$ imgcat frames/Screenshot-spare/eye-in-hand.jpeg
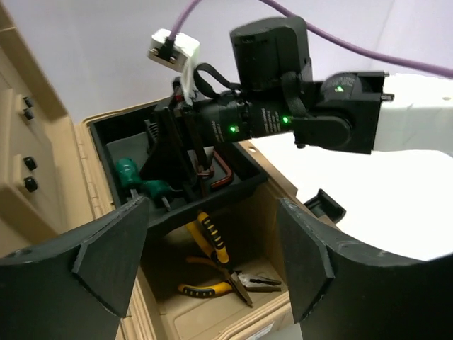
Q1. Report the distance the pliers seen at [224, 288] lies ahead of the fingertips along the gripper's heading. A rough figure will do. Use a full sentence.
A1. Ignoring sideways offset, the pliers seen at [224, 288] are ahead of the fingertips along the approach axis by 0.05 meters.

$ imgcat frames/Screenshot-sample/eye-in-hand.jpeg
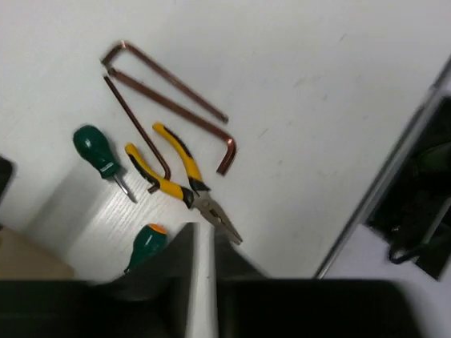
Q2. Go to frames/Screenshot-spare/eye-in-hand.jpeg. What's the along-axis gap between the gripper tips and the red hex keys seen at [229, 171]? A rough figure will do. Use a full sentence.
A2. In the gripper's forward direction, the gap from the tips to the red hex keys seen at [229, 171] measures 0.20 meters.

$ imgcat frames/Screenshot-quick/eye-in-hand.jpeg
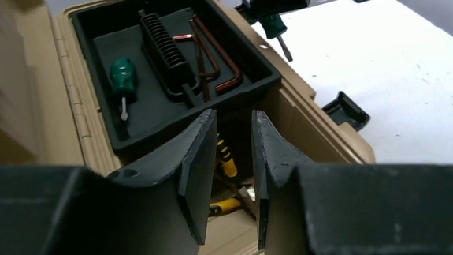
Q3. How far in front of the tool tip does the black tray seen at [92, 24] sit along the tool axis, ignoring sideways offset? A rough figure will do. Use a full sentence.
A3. For the fingertips to be even with the black tray seen at [92, 24], the arm must advance 0.29 meters.

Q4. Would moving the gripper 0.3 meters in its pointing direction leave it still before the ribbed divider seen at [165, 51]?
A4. nope

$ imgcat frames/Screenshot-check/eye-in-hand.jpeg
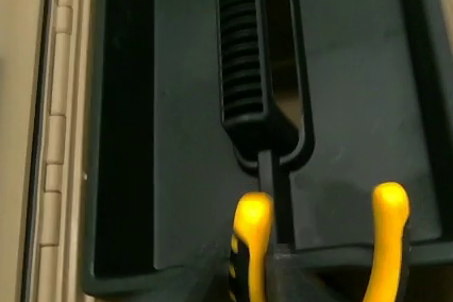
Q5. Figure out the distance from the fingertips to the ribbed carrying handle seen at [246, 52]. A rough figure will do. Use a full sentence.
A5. The distance separating the ribbed carrying handle seen at [246, 52] from the fingertips is 0.12 meters.

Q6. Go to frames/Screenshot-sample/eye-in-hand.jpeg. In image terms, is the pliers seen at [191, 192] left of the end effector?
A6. yep

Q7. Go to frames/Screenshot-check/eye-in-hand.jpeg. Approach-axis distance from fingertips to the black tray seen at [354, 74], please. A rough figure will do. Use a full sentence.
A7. Moving straight along its axis, the tool tip reaches the level of the black tray seen at [354, 74] after 0.14 meters.

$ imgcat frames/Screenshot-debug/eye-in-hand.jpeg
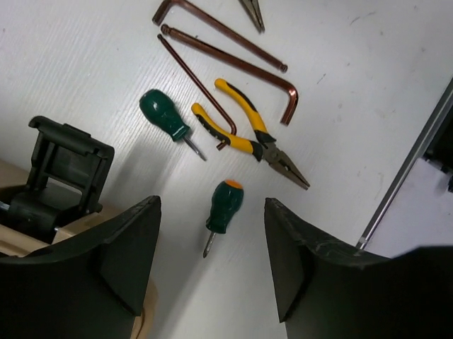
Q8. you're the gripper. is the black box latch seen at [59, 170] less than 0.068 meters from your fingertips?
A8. nope

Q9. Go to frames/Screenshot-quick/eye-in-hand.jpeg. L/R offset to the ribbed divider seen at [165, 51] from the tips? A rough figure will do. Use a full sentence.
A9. Lining my fingers up with the ribbed divider seen at [165, 51] takes a sideways move of 0.10 meters to the left.

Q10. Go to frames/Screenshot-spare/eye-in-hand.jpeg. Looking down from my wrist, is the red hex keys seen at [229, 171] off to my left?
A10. nope

